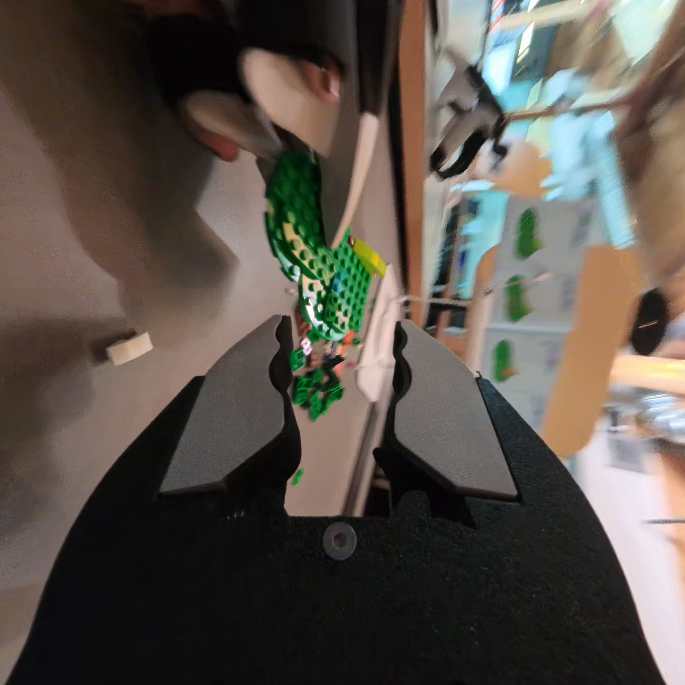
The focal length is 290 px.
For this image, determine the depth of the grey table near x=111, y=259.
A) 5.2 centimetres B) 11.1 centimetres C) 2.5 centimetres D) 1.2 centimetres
B) 11.1 centimetres
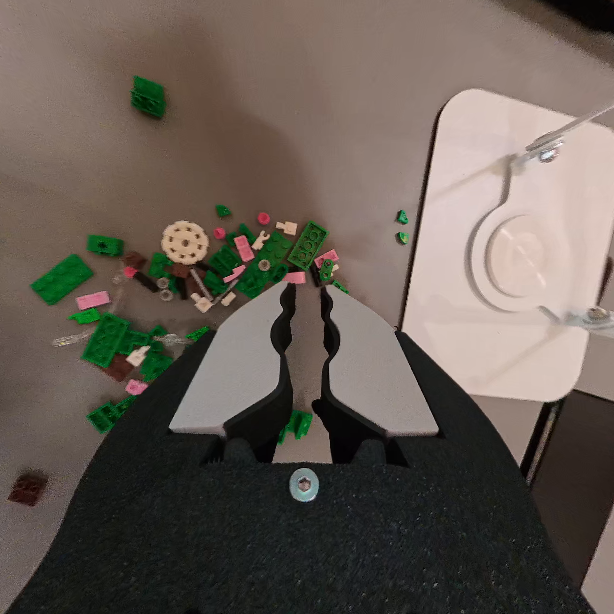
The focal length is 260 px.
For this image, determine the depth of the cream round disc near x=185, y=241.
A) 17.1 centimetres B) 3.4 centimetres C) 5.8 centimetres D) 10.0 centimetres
A) 17.1 centimetres
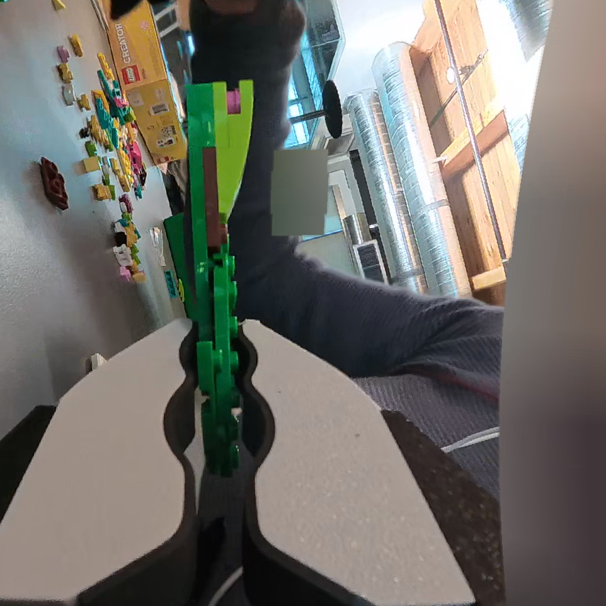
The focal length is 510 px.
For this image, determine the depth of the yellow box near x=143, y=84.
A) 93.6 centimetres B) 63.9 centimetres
B) 63.9 centimetres
